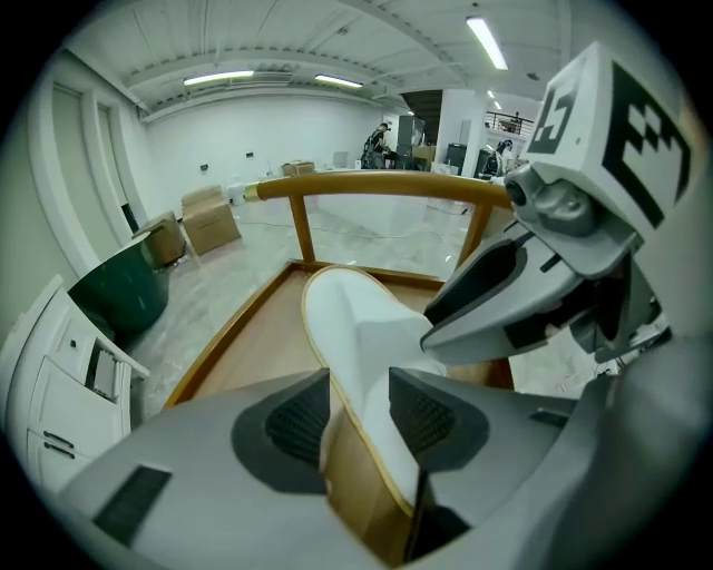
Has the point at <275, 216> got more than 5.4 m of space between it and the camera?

no

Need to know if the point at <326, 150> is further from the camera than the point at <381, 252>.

yes

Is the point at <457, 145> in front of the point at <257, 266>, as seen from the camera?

no

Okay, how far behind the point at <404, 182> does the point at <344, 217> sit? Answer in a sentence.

Behind the point at <404, 182>, at a greater camera distance, sits the point at <344, 217>, by 2.01 m.

